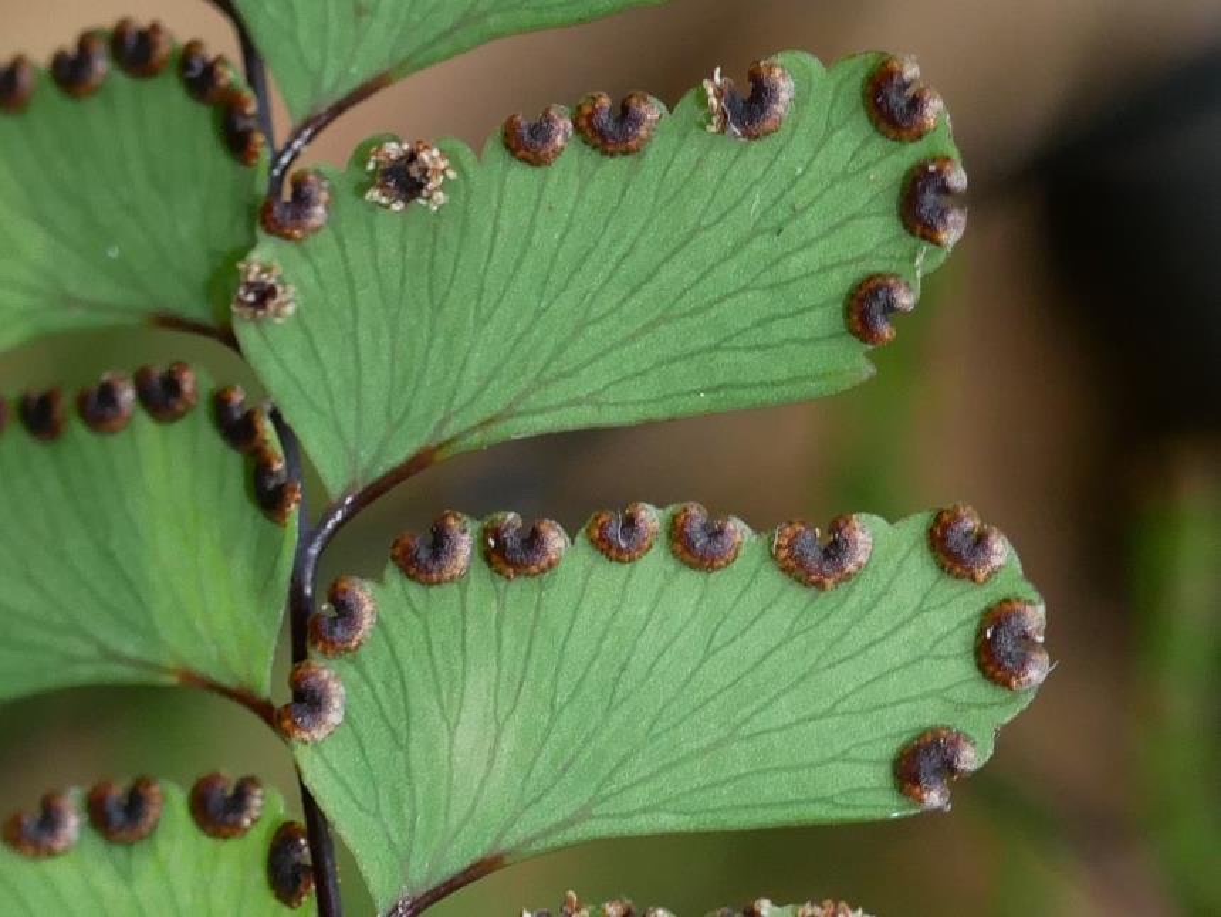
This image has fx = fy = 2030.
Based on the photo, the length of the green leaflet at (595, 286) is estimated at 1.4 cm.
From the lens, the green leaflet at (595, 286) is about 3.9 cm away.
